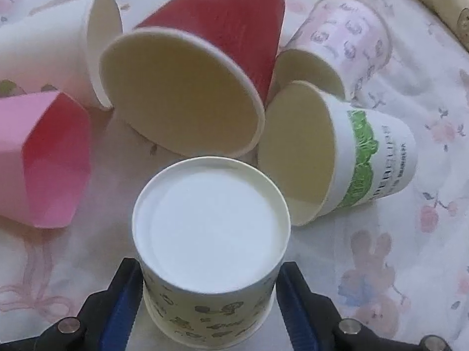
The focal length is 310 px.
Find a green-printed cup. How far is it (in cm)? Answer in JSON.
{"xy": [345, 155], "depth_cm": 12.1}
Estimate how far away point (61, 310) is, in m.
0.142
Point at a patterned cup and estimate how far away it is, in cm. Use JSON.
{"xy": [210, 253], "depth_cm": 9.0}
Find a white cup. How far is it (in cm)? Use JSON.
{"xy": [43, 58], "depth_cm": 12.6}
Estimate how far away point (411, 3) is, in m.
0.257
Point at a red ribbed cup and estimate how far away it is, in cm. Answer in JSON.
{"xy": [206, 56], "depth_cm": 10.8}
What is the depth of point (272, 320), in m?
0.158
